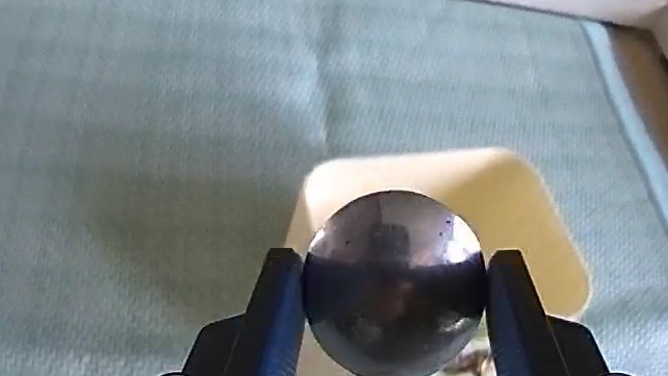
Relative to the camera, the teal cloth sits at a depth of 538mm.
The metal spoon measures 39mm across.
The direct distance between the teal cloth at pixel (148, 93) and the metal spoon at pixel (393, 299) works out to 467mm.
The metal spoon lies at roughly 126mm from the camera.
